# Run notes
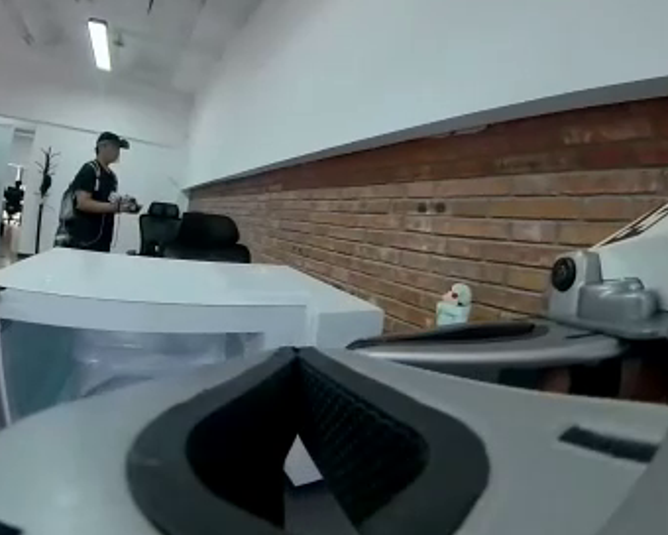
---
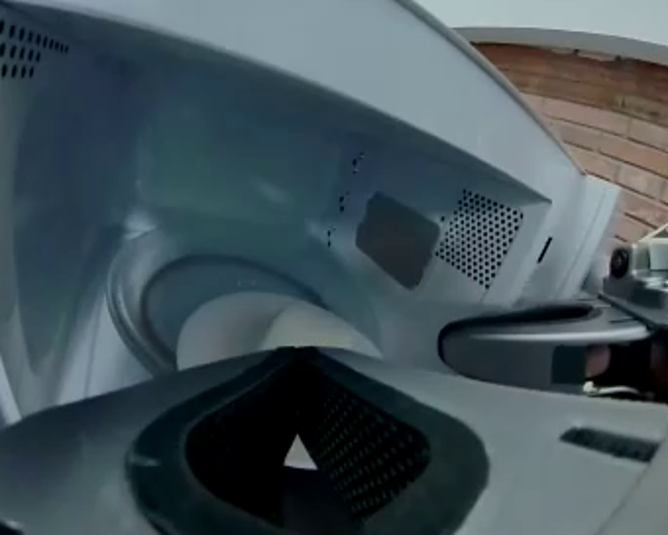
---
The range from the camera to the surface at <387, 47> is 7 centimeters.
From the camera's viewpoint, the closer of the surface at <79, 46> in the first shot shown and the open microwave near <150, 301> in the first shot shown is the open microwave near <150, 301> in the first shot shown.
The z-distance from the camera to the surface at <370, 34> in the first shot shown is 91 centimeters.
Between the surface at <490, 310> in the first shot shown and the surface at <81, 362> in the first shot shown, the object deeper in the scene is the surface at <490, 310> in the first shot shown.
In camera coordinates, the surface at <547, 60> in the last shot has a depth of 65 centimeters.
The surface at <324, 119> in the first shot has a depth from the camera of 116 centimeters.
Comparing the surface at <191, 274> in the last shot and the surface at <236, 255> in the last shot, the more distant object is the surface at <236, 255> in the last shot.
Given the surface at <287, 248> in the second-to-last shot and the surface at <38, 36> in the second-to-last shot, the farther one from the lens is the surface at <38, 36> in the second-to-last shot.
